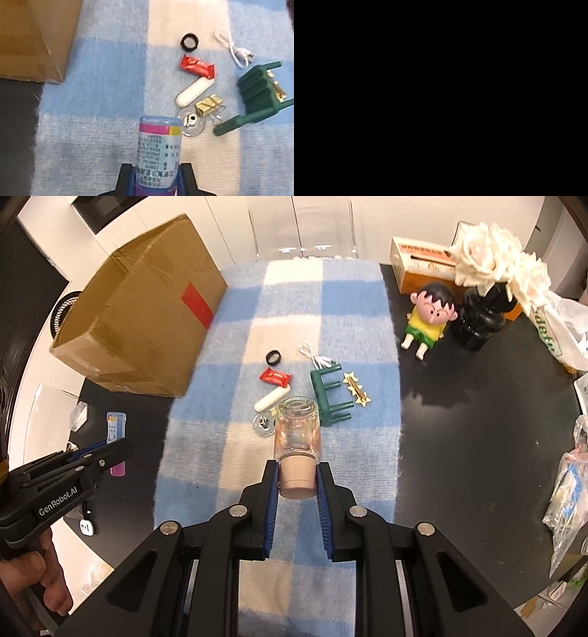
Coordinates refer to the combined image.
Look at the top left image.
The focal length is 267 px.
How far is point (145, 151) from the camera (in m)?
0.111
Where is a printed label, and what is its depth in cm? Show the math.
Position in the image: (157, 163)
Endpoints: (138, 155), (178, 158)
Apparent span = sqrt((178 - 138)**2 + (158 - 155)**2) = 40 px
Physical span ~ 1.7 cm
Depth = focal length * physical span / apparent span = 267 * 1.7 / 40 = 11.3 cm
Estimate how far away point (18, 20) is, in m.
0.182
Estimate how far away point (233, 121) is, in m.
0.283
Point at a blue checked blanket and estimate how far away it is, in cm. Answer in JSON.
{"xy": [106, 33], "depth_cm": 34.7}
